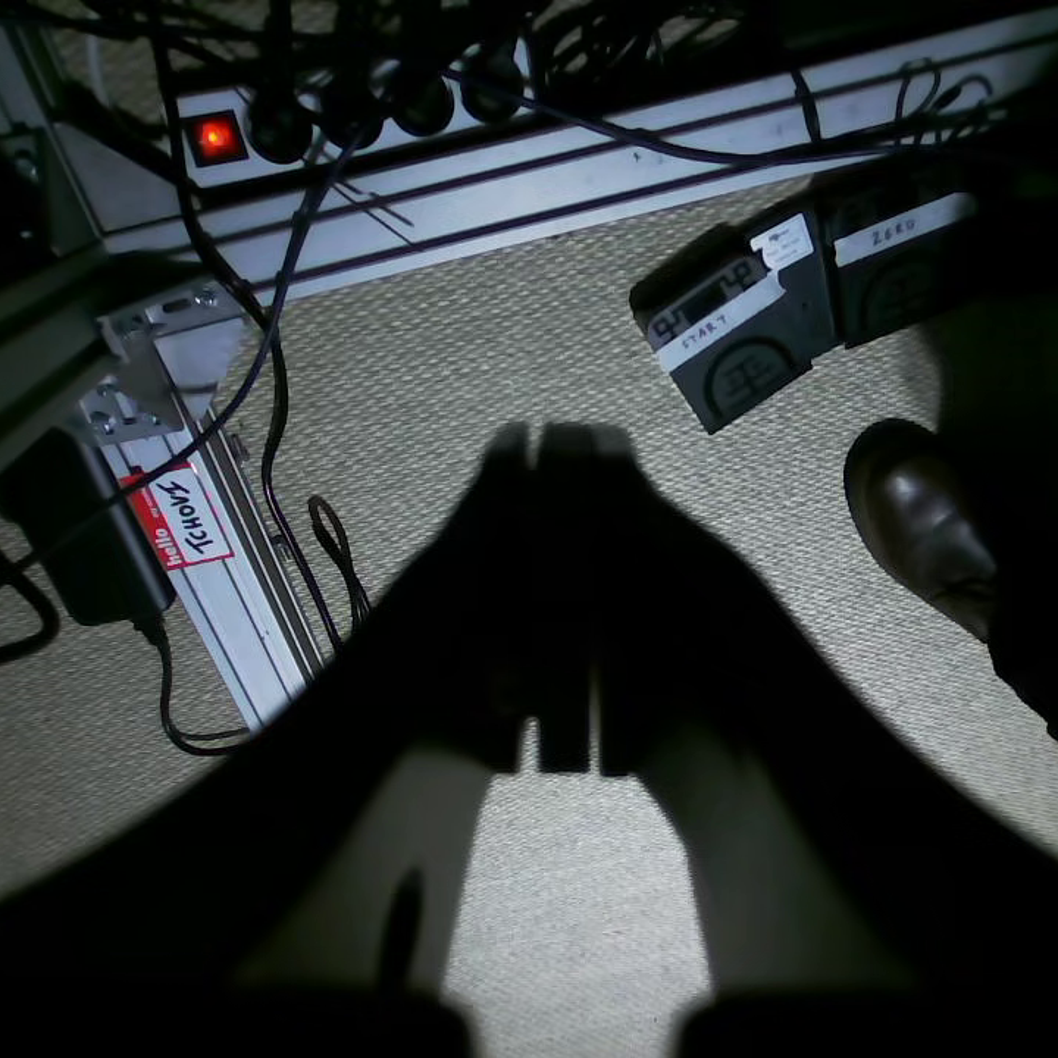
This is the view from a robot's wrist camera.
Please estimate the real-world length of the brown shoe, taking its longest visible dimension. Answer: about 7.7 in
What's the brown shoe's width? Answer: about 3.2 in
